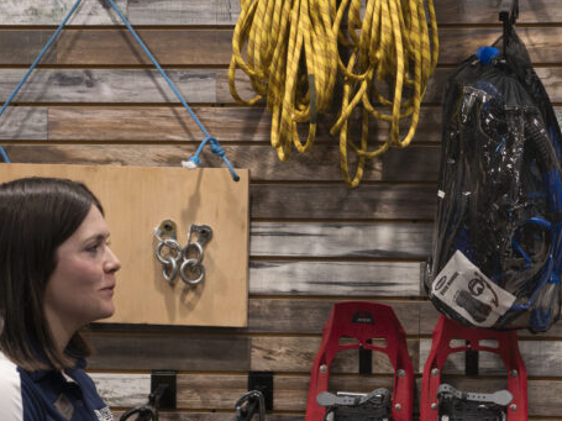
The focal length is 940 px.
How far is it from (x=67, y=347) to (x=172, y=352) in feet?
3.87

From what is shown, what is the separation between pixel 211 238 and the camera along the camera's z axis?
2.90 metres

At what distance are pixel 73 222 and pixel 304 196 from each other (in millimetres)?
1358

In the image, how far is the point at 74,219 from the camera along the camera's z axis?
1.61m

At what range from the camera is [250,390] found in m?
2.85

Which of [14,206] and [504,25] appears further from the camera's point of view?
[504,25]

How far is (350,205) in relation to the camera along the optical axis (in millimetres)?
2863

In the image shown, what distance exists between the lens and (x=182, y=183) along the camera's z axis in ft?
9.56

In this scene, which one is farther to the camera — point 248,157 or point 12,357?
point 248,157

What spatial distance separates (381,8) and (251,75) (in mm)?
420

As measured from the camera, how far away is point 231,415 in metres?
2.88

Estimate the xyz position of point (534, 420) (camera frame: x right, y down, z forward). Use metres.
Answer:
(0.75, 0.62, 2.69)

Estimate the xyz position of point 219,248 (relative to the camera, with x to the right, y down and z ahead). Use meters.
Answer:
(-0.18, 0.12, 2.90)

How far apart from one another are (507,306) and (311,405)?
0.66m

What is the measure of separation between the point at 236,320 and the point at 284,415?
1.06 ft

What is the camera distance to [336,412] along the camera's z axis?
104 inches

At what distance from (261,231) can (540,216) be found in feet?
2.93

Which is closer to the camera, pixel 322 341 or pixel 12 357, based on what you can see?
pixel 12 357

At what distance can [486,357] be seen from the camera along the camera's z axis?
2.73m

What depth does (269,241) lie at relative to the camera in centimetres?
291

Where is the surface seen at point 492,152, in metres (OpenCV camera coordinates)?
(0.56, -0.16, 2.46)
